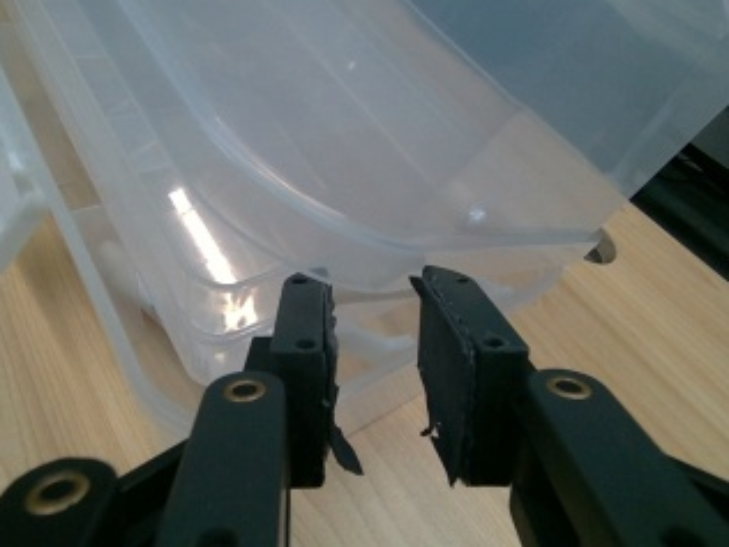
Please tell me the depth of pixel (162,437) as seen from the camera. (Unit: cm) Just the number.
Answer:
22.4
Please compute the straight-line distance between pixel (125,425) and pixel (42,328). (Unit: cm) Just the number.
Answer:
6.7
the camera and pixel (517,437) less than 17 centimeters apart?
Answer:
Yes.
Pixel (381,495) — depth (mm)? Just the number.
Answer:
239
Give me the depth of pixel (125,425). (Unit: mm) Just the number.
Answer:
223
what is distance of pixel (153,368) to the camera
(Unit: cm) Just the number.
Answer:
24.3
